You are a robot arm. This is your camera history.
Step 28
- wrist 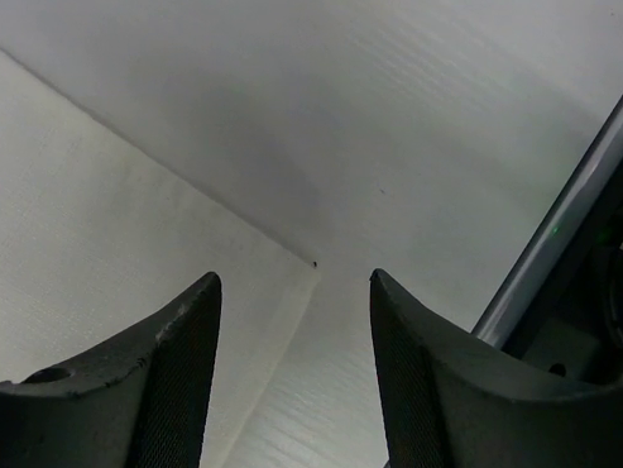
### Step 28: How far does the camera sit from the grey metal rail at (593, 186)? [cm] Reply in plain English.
The grey metal rail at (593, 186) has a depth from the camera of 17.7 cm.

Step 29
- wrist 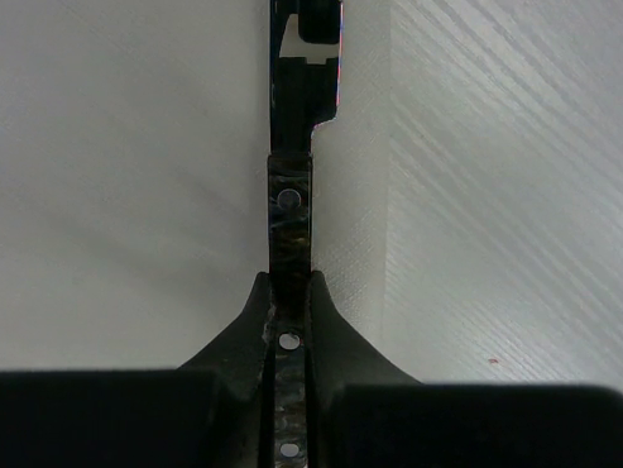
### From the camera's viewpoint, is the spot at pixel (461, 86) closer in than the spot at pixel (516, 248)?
yes

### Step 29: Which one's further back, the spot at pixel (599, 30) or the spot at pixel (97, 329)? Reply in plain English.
Comparing the spot at pixel (97, 329) and the spot at pixel (599, 30), the more distant object is the spot at pixel (97, 329).

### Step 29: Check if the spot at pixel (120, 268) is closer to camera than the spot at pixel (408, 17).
no

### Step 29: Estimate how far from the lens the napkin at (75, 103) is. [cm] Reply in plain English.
The napkin at (75, 103) is at a depth of 13.2 cm.

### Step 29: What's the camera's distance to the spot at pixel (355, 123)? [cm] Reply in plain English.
The camera is separated from the spot at pixel (355, 123) by 14.2 cm.

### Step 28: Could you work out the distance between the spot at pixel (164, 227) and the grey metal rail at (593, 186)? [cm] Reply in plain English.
Measured point to point, the spot at pixel (164, 227) and the grey metal rail at (593, 186) are 14.9 cm apart.

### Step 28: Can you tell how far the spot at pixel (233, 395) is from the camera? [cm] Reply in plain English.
Judging by eye, the spot at pixel (233, 395) is 16.7 cm from the camera.

